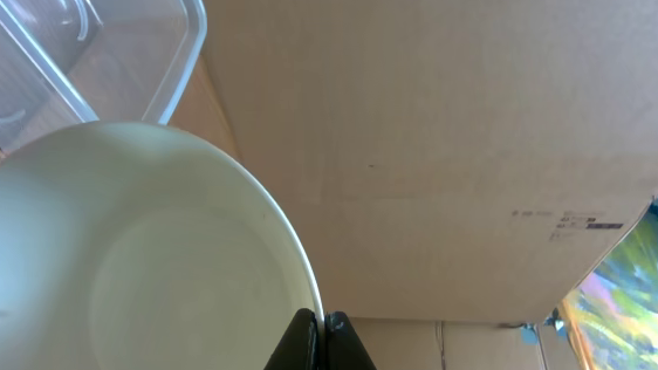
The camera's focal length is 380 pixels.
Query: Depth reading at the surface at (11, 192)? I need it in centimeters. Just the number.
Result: 11.2
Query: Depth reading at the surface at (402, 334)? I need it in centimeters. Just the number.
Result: 127.3
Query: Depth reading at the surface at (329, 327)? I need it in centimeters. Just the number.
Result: 8.0
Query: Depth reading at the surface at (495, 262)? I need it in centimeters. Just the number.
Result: 95.4
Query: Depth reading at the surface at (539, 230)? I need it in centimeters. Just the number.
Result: 83.2
